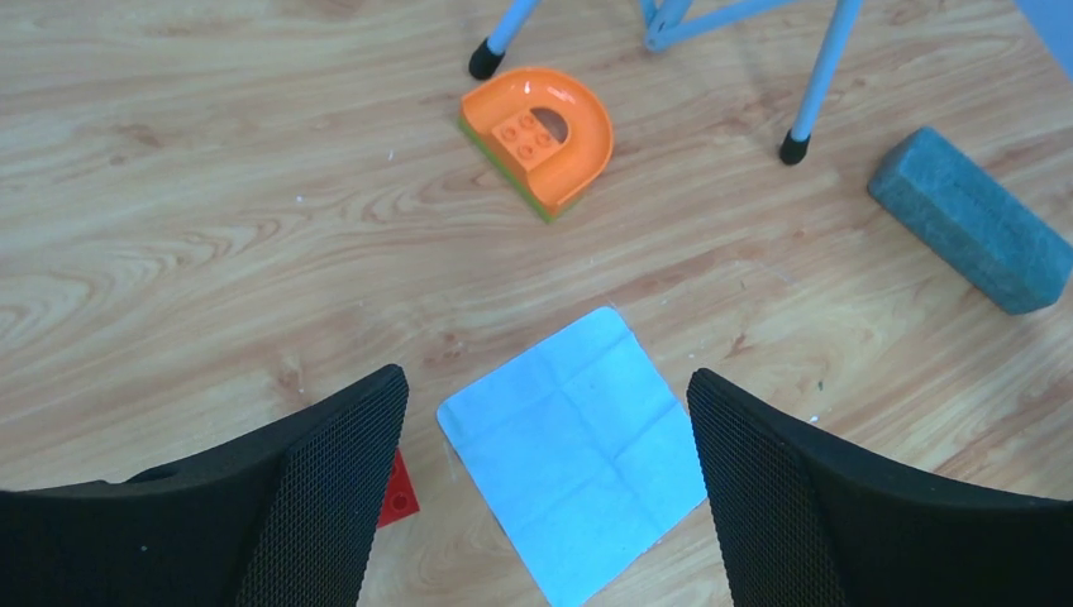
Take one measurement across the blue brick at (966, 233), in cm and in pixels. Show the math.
Actual size ≈ 7.2 cm
Edges: (944, 260), (1004, 188)
Size in pixels = sqrt((1004 - 944)^2 + (260 - 188)^2) = 94 px
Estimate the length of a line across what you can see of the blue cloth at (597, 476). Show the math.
Actual size ≈ 13.7 cm
Edges: (522, 353), (643, 550)
Size in pixels = sqrt((643 - 522)^2 + (550 - 353)^2) = 231 px
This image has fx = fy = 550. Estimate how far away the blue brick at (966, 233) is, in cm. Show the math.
Distance = focal length * actual size / size in pixels = 550 * 7.2 / 94 = 42.1 cm
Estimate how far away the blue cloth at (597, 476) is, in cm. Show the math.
Distance = focal length * actual size / size in pixels = 550 * 13.7 / 231 = 32.6 cm
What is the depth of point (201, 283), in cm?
31.0
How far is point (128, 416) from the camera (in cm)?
28.2
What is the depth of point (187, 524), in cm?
6.0
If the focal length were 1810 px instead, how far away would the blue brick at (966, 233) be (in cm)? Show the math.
Distance = focal length * actual size / size in pixels = 1810 * 7.2 / 94 = 138.6 cm
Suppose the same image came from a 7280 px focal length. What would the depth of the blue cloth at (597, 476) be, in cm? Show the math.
Distance = focal length * actual size / size in pixels = 7280 * 13.7 / 231 = 431.8 cm
